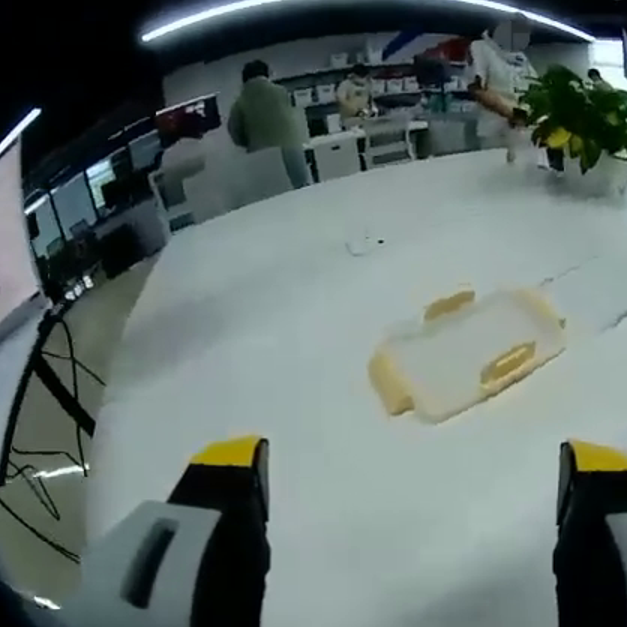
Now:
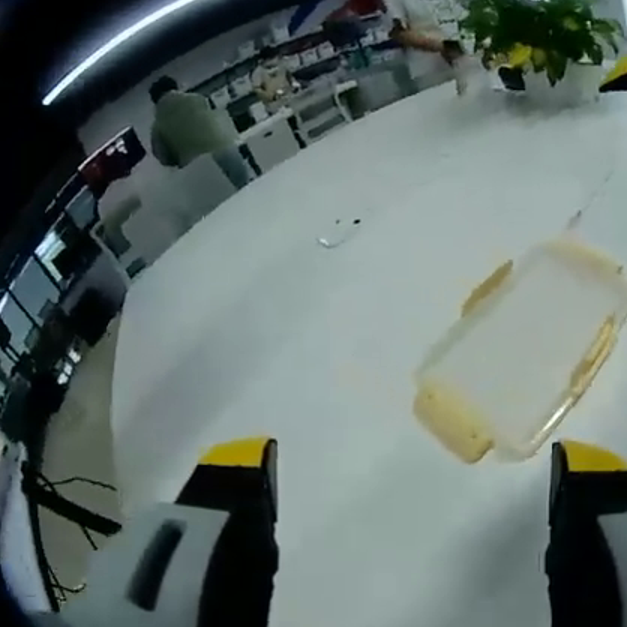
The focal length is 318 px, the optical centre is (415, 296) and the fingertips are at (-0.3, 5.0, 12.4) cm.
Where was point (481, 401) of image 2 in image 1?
[417, 378]
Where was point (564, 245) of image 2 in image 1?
[527, 294]
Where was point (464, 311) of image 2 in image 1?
[426, 316]
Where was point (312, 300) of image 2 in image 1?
[326, 286]
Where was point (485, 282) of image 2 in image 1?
[447, 299]
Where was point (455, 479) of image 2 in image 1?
[378, 422]
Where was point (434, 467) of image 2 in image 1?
[366, 410]
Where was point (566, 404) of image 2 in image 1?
[477, 396]
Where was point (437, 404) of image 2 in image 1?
[385, 370]
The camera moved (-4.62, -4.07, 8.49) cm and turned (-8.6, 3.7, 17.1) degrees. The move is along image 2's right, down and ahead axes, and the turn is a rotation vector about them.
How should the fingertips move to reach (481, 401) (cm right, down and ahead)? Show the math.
Match in image 1: (417, 378)
Lens distortion: small
Without the rotation = (417, 378) rotated by (8.6, -3.7, -17.1) degrees = (413, 328)
Shift in y = 328 - 401 = -73 px
Pixels from centre = 328 - 296 = 32 px
Depth = (focal length * move down - pixels from centre * move ahead) / shift = (318 * (-4.07) - 32 * 8.49) / (-73) = (-1294.26 - 271.68) / (-73) = -1565.94 / (-73) = 21.5 cm
Right of the camera: about 4.7 cm
Down from the camera: about 7.5 cm
From the fingertips = (right, down, depth) - fingertips = (4.7, 7.5, 21.5) - (-0.3, 5.0, 12.4) = (5.0, 2.5, 9.1) cm
Would closing now pinch that exact spot? no
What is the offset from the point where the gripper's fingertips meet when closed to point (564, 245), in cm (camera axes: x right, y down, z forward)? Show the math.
Match in image 1: (527, 294)
Lens distortion: too large to triangulate
Depth by eye: about 28.1 cm
Right of the camera: about 14.5 cm
Down from the camera: about -5.0 cm
From the fingertips = (right, down, depth) - fingertips = (14.5, -5.0, 28.1) - (-0.3, 5.0, 12.4) = (14.8, -10.0, 15.7) cm
Would closing now pinch that exact spot? no
